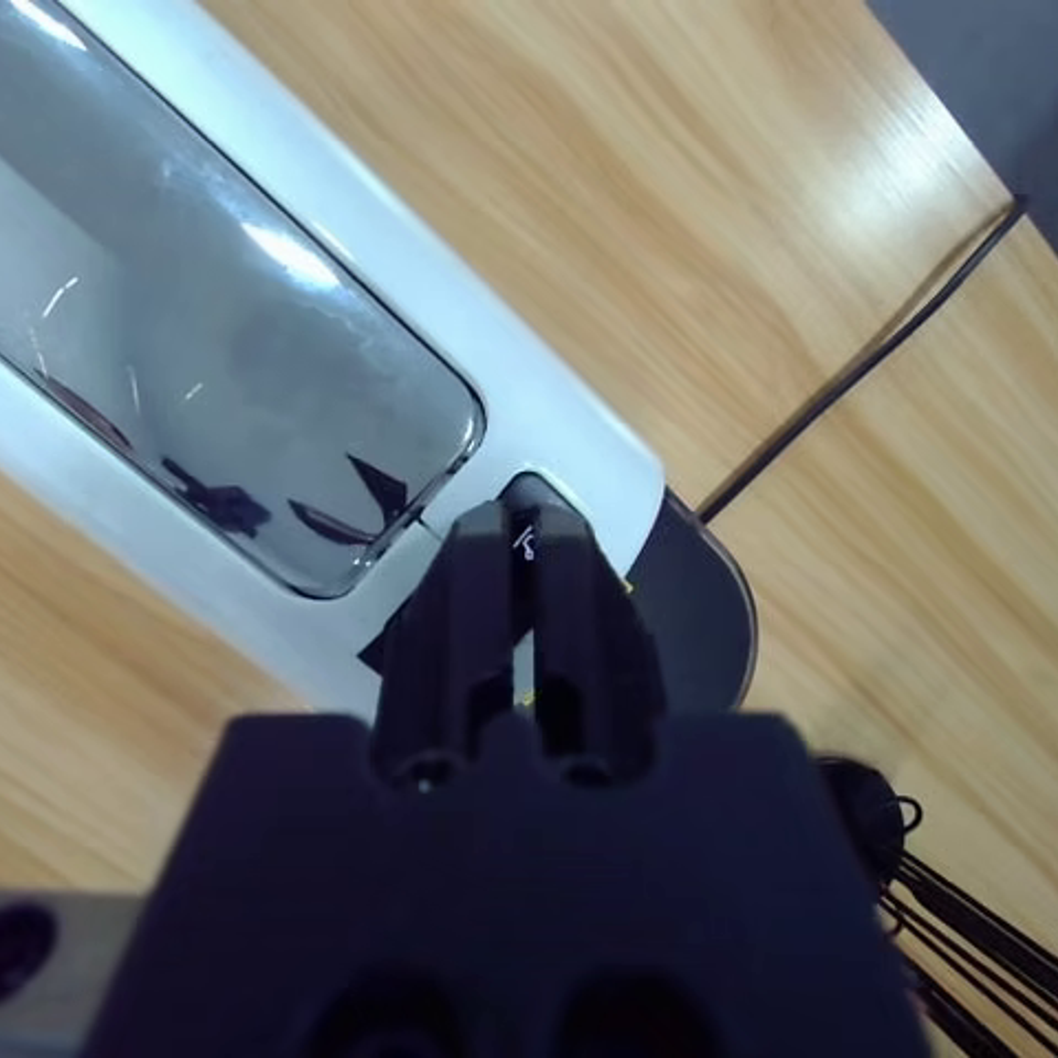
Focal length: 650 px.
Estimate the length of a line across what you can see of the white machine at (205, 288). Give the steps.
Actual span ~ 8.5 cm
Opposite edges: (32, 490), (334, 139)
Apparent span = sqrt((334 - 32)**2 + (490 - 139)**2) = 463 px
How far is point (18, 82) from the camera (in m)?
0.103
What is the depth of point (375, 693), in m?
0.124
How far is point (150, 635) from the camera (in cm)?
31.9
